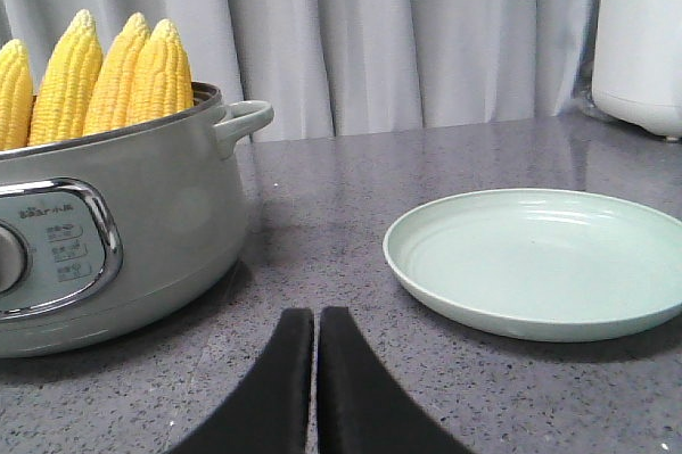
Query: Determine whether the green plate is within 5.7 inches of the end-effector fingertips. Yes or no?
Result: no
Query: What's the distance from my viewpoint to the corn? A rough figure will do. Tell me briefly.
Result: I'd estimate 18 inches.
Query: The pot — how far ahead of the fingertips along the approach axis? A rough figure will do. Tell me briefly.
Result: 8 inches from the fingertips.
Query: how far left-right is the pot relative to the hand
A rough figure will do. Tell me briefly.
Result: 3 inches to the left, approximately.
